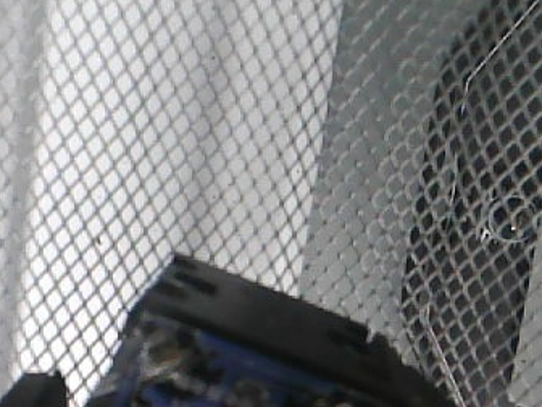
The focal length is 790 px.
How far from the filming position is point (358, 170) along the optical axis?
245mm

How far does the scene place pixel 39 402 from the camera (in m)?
0.104

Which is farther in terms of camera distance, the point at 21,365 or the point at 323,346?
the point at 21,365

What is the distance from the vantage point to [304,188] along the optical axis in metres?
0.240

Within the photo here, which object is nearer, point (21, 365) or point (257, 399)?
point (257, 399)

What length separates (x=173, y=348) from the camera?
0.102 meters

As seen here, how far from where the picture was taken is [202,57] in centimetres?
23.5

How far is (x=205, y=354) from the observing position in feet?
0.333

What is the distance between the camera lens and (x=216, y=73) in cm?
23.5

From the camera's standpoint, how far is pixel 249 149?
23.8cm

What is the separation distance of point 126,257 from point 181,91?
5.3 centimetres

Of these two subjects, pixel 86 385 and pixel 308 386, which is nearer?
pixel 308 386

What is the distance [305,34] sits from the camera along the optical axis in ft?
0.772

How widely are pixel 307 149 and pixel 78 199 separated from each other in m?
0.071

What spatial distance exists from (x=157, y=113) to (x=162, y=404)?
0.147 m

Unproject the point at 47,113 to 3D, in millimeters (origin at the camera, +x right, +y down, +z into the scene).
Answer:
(-67, -27, 234)

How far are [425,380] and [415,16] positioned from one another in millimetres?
157

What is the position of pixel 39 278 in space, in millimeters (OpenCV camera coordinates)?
(-71, 23, 239)

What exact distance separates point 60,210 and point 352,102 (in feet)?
0.309

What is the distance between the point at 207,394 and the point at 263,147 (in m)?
0.144

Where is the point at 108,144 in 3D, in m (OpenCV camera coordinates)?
(-0.049, -0.018, 0.236)
